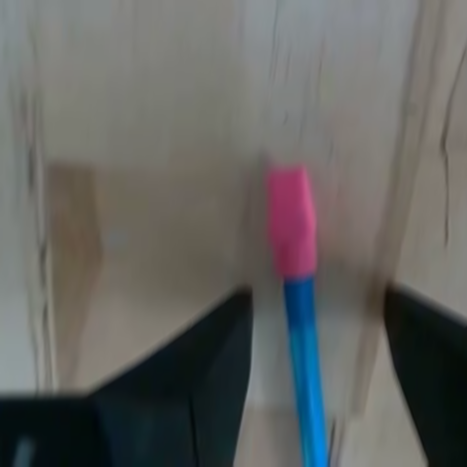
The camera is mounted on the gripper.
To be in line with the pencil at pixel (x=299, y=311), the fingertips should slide 0.7 centimetres to the left.
